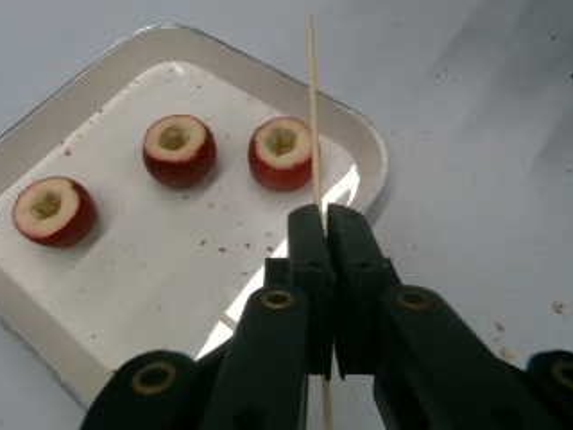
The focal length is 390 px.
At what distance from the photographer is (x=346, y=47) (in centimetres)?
21.5

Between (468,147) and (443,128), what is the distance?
0.015 m

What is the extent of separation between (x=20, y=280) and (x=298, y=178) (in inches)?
4.84

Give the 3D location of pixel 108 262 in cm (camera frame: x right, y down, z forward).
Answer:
(-7.4, 2.0, 16.1)

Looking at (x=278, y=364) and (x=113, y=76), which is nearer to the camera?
(x=278, y=364)

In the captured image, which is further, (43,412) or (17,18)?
(17,18)

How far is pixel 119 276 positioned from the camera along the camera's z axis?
0.158 m

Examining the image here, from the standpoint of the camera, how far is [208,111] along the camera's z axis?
19.4 cm

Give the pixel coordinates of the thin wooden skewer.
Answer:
(314, 115)

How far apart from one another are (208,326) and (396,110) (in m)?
0.136

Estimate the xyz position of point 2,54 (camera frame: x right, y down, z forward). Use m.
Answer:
(-0.164, -0.093, 0.222)

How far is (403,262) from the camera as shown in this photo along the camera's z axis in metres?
0.160

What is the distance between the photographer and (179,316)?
150 millimetres

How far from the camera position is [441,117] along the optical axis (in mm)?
192

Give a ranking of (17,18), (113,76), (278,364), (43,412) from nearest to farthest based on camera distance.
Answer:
1. (278,364)
2. (43,412)
3. (113,76)
4. (17,18)

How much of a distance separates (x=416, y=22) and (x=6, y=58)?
236 mm

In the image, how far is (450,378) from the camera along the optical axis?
0.051m

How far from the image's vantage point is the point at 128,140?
18.8 cm
